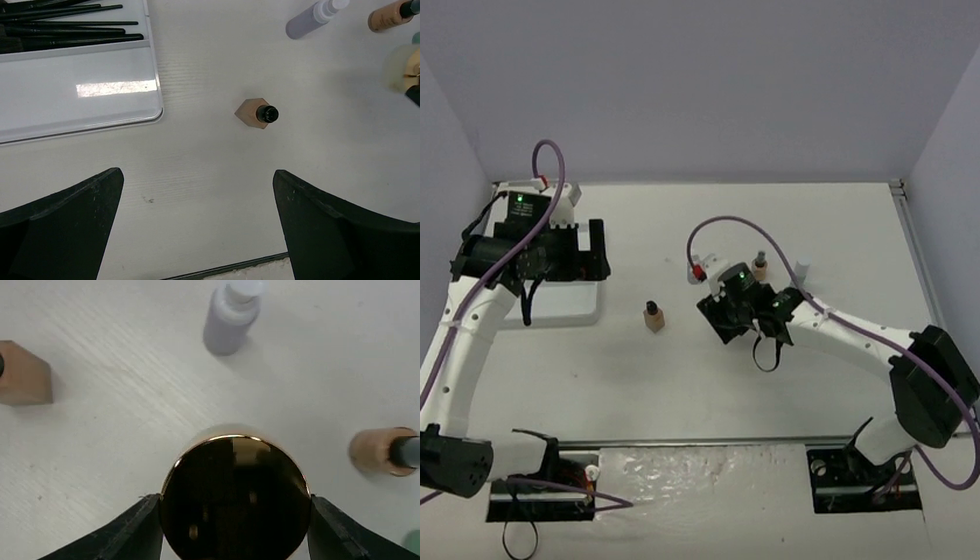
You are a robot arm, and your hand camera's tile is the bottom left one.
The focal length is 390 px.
> How far is the grey bottle at pixel (233, 311) from me, looking through this camera? [metres]
0.219 metres.
> What depth would a depth sensor at the camera report for the round compact at pixel (233, 474)? [metres]
Maybe 0.135 metres.
> How wide does the round compact at pixel (233, 474) measure? [metres]
I'd estimate 0.053 metres.
